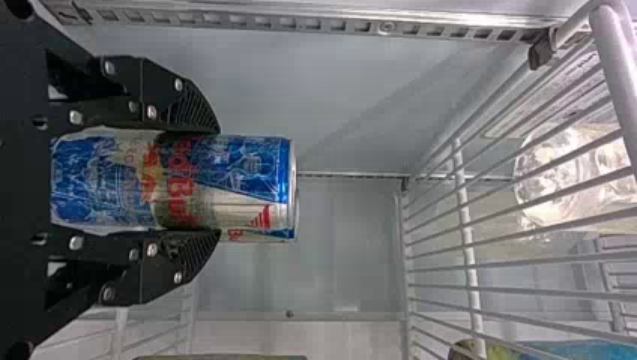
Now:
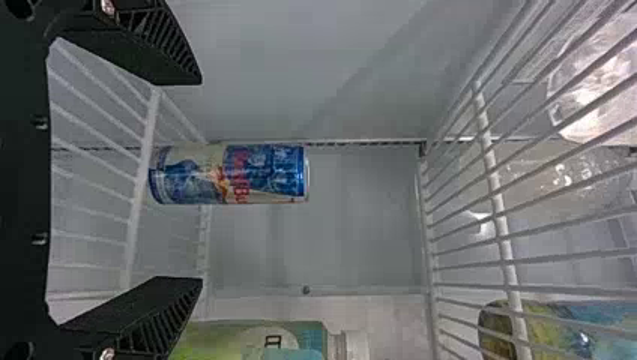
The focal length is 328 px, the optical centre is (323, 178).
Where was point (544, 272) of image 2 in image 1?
[510, 302]
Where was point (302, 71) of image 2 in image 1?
[298, 120]
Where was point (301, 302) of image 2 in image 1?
[284, 325]
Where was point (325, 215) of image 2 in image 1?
[310, 242]
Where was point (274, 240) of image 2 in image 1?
[260, 265]
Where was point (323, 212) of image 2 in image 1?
[309, 239]
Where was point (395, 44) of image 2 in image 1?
[385, 105]
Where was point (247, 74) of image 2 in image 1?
[245, 120]
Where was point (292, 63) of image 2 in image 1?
[288, 114]
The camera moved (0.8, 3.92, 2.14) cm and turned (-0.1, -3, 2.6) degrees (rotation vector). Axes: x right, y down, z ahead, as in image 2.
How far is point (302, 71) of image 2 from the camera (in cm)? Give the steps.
Match in image 1: (298, 120)
Lens distortion: small
Without the rotation = (298, 120) rotated by (0.1, 3, -2.6) degrees = (313, 120)
Parallax in y = 120 − 71 = 49 px
Pixels from centre = 120 − 178 = -58 px
Depth = (focal length × move down − pixels from centre × move ahead) / parallax = (328 × 3.92 − (-58) × 2.14) / 49 = (1285.76 − (-124.12)) / 49 = 1409.88 / 49 = 28.8 cm
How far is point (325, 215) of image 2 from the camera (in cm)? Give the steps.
Match in image 1: (310, 242)
Lens distortion: small
Without the rotation = (310, 242) rotated by (0.1, 3, -2.6) degrees = (330, 242)
Parallax in y = 242 − 215 = 27 px
Pixels from centre = 242 − 178 = 64 px
Depth = (focal length × move down − pixels from centre × move ahead) / parallax = (328 × 3.92 − 64 × 2.14) / 27 = (1285.76 − 136.96) / 27 = 1148.8 / 27 = 42.5 cm
